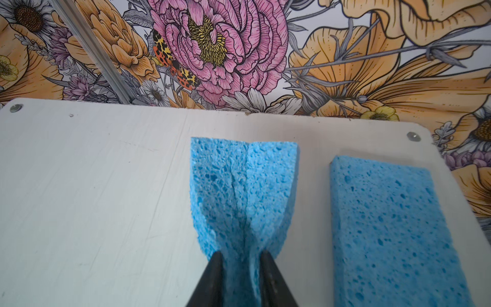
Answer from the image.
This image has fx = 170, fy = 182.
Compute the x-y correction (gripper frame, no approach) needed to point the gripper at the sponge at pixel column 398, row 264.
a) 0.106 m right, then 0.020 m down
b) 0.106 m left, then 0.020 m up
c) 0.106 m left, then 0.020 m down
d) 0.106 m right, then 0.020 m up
a
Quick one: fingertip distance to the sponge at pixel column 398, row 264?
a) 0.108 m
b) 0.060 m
a
